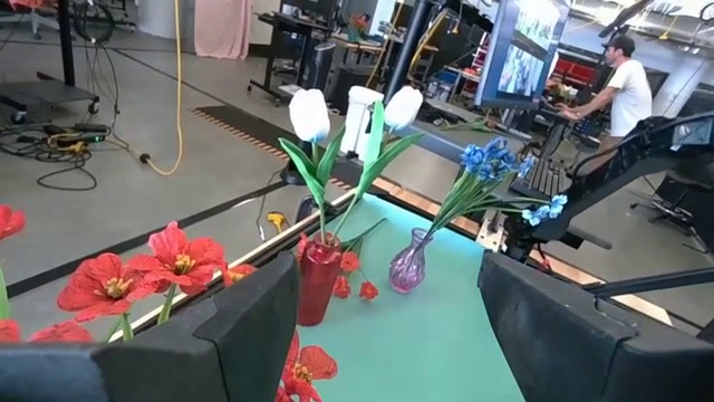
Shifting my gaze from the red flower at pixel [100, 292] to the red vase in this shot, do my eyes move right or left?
right
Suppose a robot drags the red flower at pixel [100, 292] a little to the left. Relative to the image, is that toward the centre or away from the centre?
away from the centre
